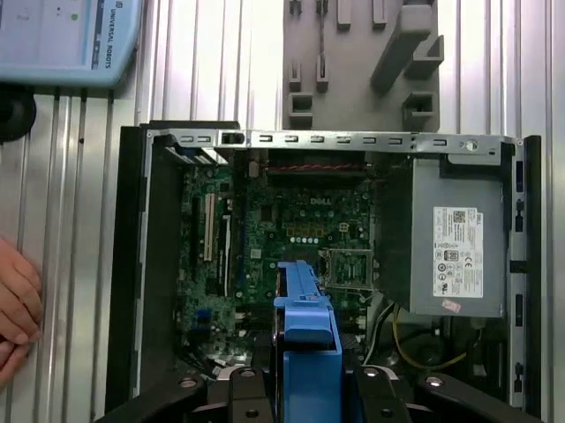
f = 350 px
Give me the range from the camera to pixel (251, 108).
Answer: 483 mm
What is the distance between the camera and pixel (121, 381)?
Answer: 293 mm
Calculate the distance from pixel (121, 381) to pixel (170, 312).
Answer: 134 mm
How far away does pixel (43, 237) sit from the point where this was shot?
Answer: 487 mm
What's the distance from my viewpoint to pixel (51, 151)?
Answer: 496 mm
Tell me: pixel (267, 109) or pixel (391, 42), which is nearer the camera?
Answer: Pixel (391, 42)
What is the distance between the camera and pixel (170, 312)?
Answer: 425 mm
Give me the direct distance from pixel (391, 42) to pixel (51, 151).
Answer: 471 mm
